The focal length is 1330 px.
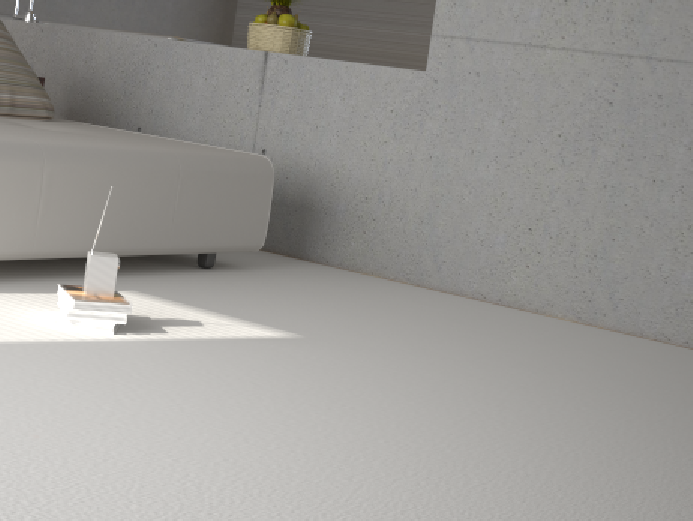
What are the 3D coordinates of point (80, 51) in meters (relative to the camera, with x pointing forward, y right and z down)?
(7.45, -1.52, -1.19)

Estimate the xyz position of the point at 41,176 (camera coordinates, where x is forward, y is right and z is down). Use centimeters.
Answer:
(476, -111, -30)

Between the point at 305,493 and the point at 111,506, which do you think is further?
the point at 305,493

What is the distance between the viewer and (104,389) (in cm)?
344

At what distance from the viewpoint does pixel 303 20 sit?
11.5 meters

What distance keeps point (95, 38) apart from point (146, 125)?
0.63 meters

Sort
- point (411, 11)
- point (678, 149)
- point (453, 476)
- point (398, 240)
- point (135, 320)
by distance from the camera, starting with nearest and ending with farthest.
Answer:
1. point (453, 476)
2. point (135, 320)
3. point (678, 149)
4. point (398, 240)
5. point (411, 11)

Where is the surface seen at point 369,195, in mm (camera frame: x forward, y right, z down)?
(6456, 112, -316)

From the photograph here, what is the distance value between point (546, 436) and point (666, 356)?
1.82m

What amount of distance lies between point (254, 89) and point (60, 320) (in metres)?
2.92

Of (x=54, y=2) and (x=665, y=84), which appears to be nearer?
(x=665, y=84)

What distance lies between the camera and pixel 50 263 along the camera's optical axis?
535 cm

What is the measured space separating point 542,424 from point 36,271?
2.24 meters

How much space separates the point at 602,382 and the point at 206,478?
6.93 ft

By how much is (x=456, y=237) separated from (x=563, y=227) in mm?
532

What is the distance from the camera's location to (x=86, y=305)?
412 cm

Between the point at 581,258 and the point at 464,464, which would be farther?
the point at 581,258

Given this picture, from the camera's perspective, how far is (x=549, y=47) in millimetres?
5933

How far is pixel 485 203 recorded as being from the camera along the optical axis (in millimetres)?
6125

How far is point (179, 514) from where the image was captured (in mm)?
2564

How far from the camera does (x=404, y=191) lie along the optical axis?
20.8 feet

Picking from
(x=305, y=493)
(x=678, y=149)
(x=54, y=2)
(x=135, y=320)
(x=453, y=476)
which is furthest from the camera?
(x=54, y=2)

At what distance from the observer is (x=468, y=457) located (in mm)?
3317
